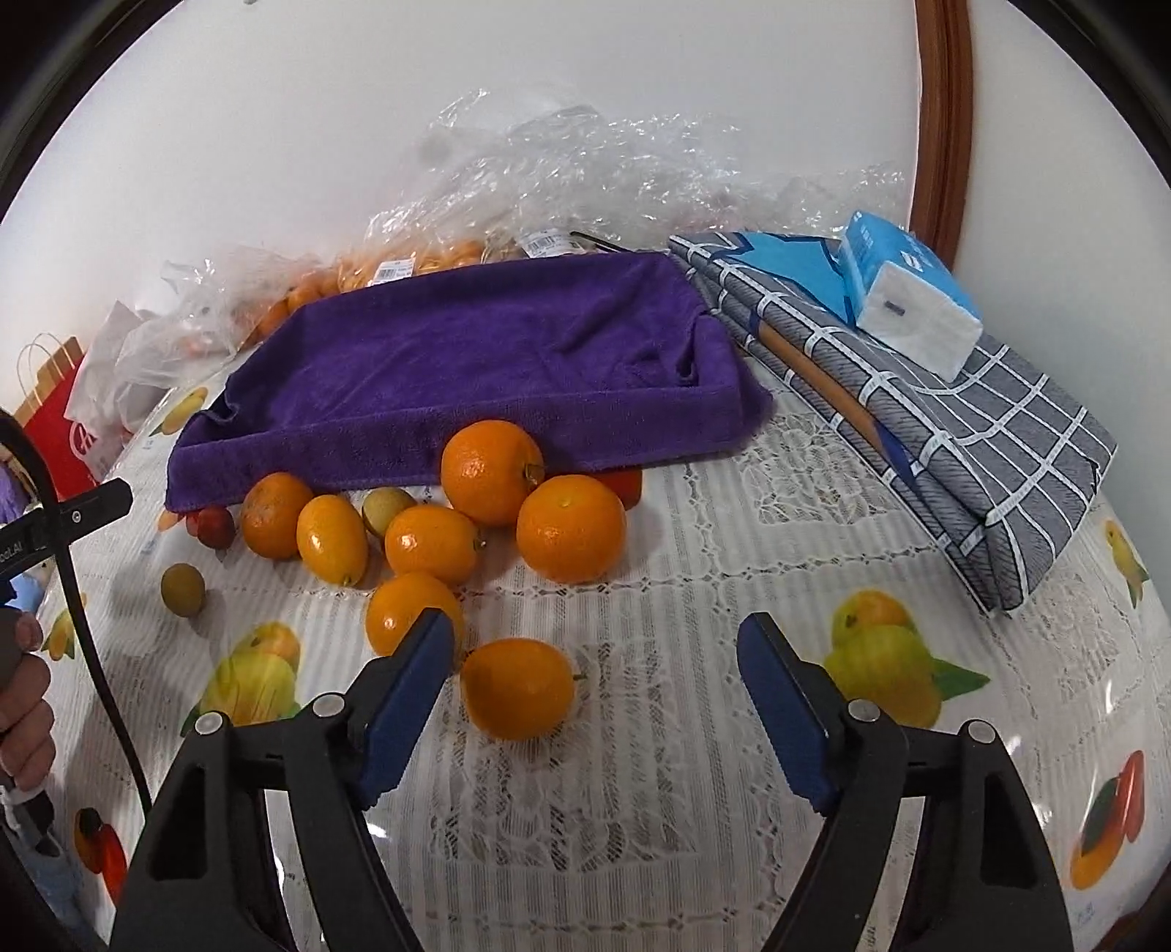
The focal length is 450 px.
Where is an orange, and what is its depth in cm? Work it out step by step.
Pixel: (571, 526)
Opposite edges: (517, 529), (625, 529)
Size in the image = 625 - 517 = 108 px
Real size ≈ 3.8 cm
Distance from the camera = focal length · real size / size in the image = 450 · 3.8 / 108 = 15.8 cm
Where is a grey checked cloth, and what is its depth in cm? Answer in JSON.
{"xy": [981, 497], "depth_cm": 13.4}
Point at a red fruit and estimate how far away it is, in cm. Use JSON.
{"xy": [213, 526], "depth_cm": 17.7}
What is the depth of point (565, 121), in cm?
35.4
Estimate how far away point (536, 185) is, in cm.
37.8
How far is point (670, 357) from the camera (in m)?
0.24
